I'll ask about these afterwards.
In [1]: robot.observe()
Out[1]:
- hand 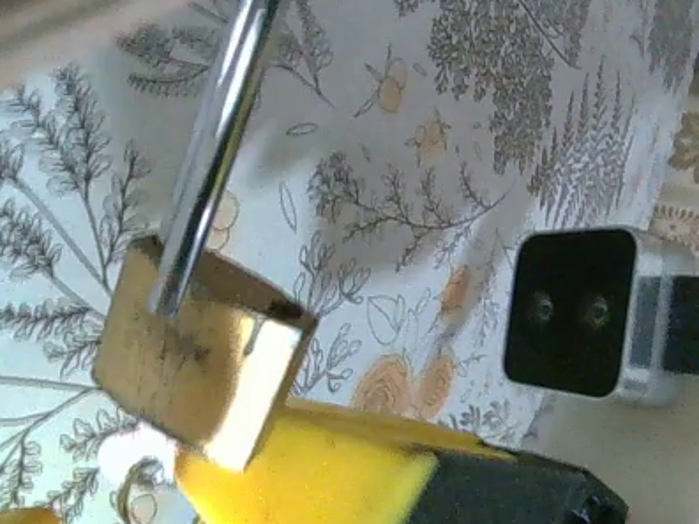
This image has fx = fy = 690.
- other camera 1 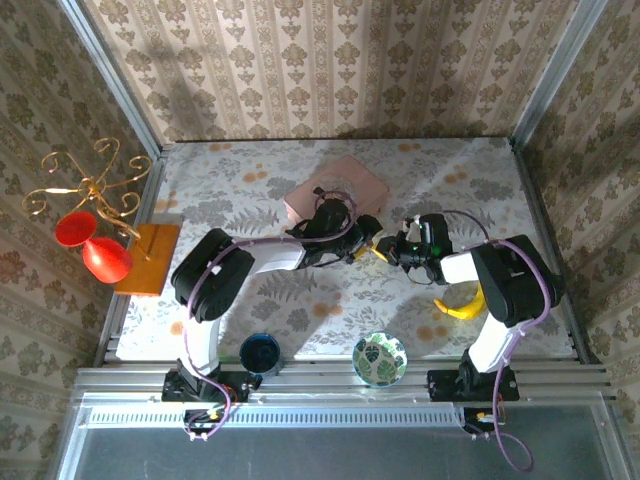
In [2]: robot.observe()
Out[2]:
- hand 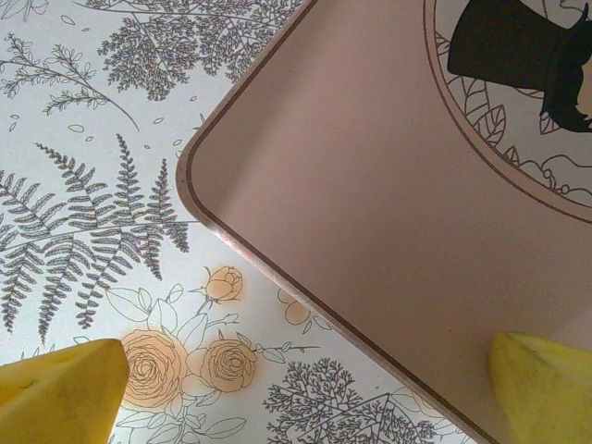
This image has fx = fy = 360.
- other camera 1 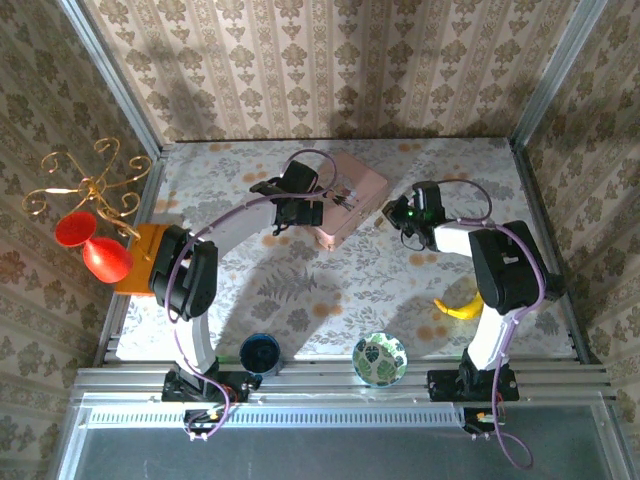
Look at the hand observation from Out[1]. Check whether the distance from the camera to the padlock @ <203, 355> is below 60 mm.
No

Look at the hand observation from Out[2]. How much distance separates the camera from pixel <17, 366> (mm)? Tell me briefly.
77 mm.

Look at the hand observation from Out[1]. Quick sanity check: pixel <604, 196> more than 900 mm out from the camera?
No

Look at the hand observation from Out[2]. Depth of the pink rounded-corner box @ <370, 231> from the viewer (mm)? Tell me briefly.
The depth is 96 mm.

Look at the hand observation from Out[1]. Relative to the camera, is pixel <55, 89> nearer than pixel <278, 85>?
Yes

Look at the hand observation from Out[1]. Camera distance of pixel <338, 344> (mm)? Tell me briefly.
Depth: 202 mm.

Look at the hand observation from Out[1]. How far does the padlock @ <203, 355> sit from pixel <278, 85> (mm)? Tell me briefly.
Approximately 74 mm.

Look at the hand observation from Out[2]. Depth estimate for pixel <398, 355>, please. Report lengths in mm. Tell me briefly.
About 94 mm from the camera.

